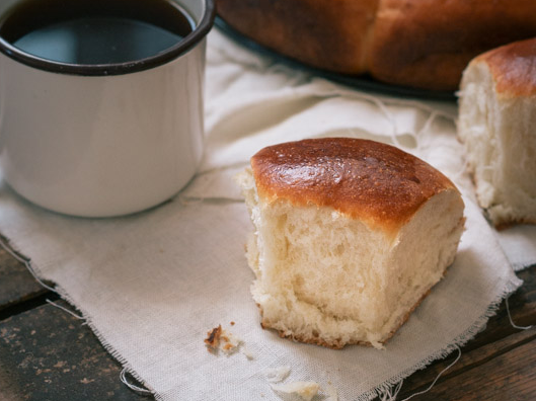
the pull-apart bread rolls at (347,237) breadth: 6.9 centimeters
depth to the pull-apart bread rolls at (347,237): 45.4 centimeters
